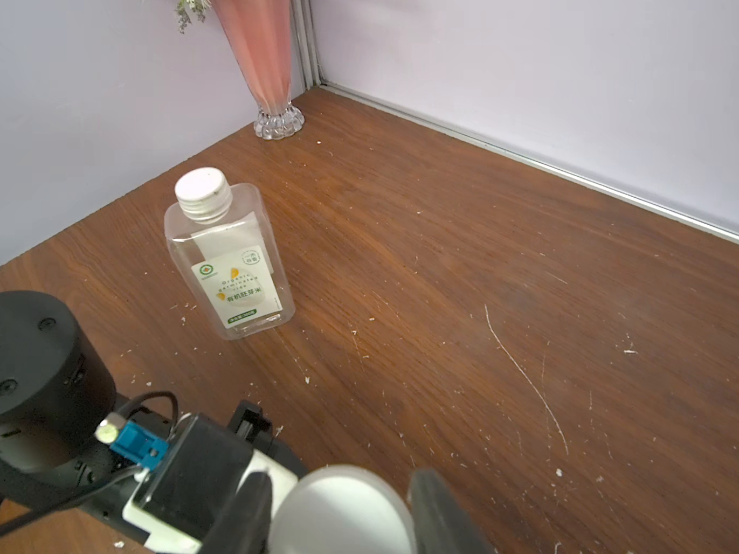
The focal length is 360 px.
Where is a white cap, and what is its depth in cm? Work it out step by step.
Location: (202, 186)
Edges: (192, 170), (216, 219)
Span in the image = √((216 − 192)² + (219 − 170)²) = 55 px
Real span ≈ 4.3 cm
Distance = focal length × real span / span in the image = 360 × 4.3 / 55 = 28.1 cm
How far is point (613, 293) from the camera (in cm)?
37.4
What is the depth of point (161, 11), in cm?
52.4
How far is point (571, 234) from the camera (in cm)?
42.9
